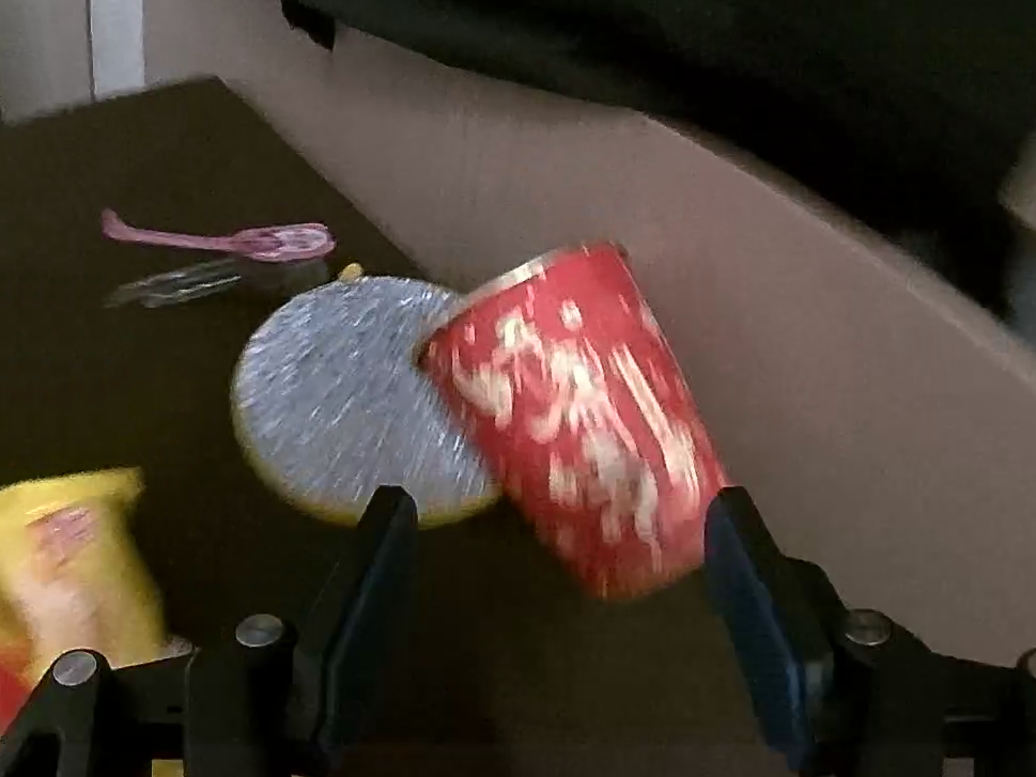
Prompt: How long is the red cup? Report lengths in millimetres.
Response: 87mm

Prompt: How much jaw opening does the red cup require? Report lengths in millimetres.
Response: 55mm

